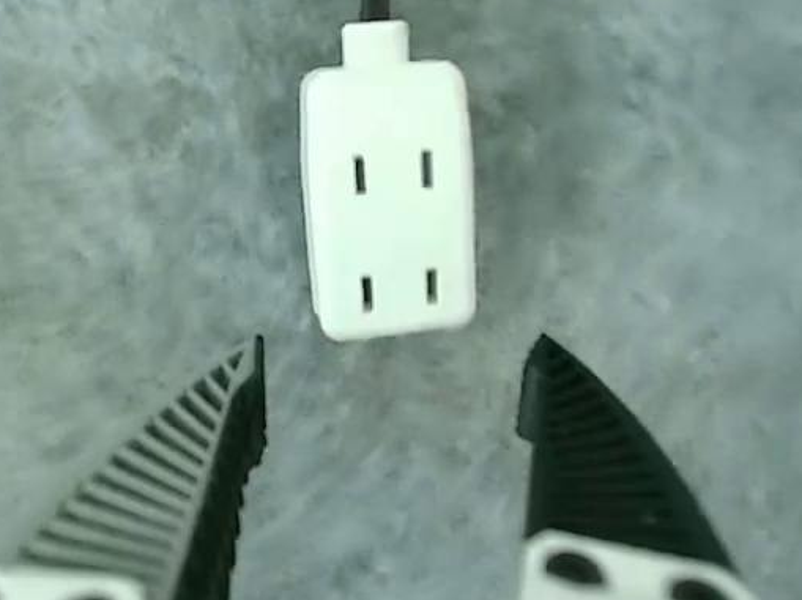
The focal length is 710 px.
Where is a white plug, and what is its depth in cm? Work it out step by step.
Pixel: (385, 126)
Opposite edges: (379, 22), (396, 334)
Span in pixels = √((396 − 379)² + (334 − 22)²) = 312 px
Actual span ≈ 5.8 cm
Distance = focal length × actual span ÷ span in pixels = 710 × 5.8 ÷ 312 = 13.2 cm
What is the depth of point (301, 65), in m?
0.142
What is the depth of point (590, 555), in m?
0.076
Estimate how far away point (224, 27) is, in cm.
13.9
